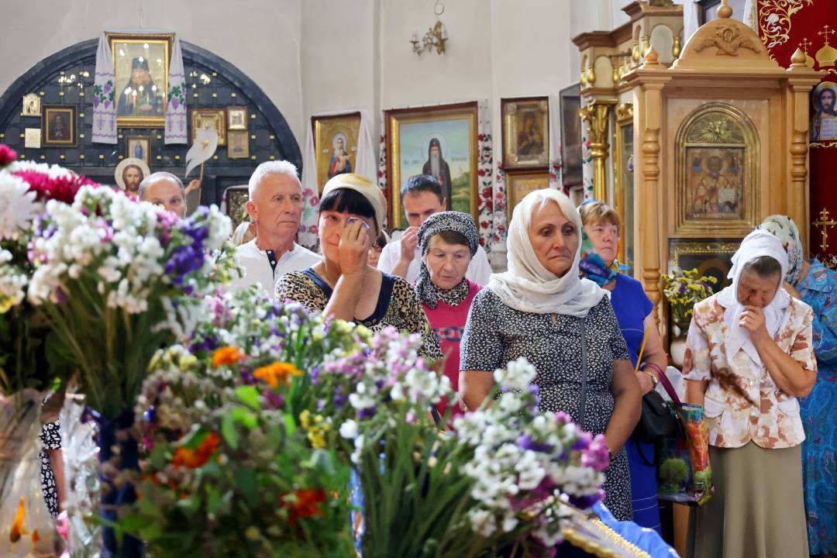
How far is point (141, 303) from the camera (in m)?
1.42
